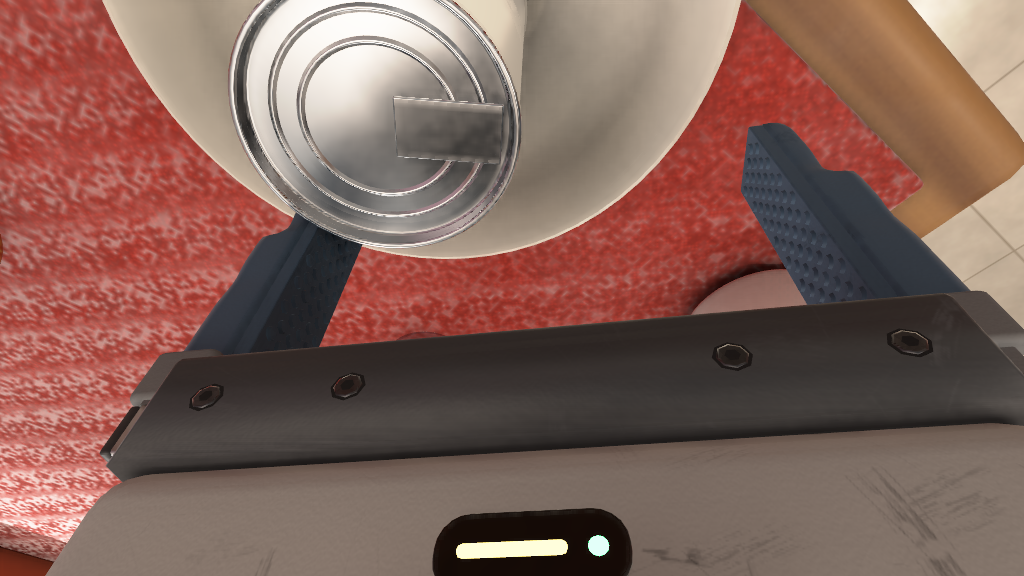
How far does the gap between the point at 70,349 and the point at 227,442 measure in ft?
1.168

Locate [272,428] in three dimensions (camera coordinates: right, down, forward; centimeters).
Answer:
(-3.1, 1.8, 7.2)

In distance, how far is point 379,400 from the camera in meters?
0.073

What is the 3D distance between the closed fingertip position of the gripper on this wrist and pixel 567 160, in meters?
0.062

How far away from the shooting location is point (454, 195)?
13.6 centimetres

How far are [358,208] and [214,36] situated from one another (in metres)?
0.109

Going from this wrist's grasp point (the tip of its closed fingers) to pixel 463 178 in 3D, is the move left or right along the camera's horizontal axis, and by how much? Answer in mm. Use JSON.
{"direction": "left", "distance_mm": 21}

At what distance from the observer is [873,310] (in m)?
0.073

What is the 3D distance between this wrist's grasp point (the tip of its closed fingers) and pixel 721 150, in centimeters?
12.3

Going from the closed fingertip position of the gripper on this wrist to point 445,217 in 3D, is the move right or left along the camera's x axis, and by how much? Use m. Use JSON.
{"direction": "left", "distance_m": 0.026}

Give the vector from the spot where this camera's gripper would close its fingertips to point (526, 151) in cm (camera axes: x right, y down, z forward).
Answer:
(-0.3, -2.5, 6.7)

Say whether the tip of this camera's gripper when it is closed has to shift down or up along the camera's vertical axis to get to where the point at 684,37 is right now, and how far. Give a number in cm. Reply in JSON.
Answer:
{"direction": "up", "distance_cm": 5.0}

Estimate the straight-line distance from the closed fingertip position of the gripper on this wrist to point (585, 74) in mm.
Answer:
74

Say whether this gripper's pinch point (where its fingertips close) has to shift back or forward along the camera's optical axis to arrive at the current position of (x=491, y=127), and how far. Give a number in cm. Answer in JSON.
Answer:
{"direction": "back", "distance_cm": 3.8}

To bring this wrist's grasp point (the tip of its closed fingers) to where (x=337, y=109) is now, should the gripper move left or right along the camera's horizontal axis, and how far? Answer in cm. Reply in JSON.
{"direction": "left", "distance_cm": 4.8}

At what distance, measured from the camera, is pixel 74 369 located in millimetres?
351

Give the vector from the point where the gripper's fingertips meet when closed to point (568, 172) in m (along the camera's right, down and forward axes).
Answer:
(0.013, -0.014, 0.055)

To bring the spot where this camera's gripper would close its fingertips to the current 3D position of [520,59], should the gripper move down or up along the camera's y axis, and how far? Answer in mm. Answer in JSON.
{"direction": "up", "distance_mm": 31}

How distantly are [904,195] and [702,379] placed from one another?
0.827ft

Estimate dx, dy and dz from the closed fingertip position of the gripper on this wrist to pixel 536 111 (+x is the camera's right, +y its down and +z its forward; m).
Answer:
(0.001, -0.040, 0.062)
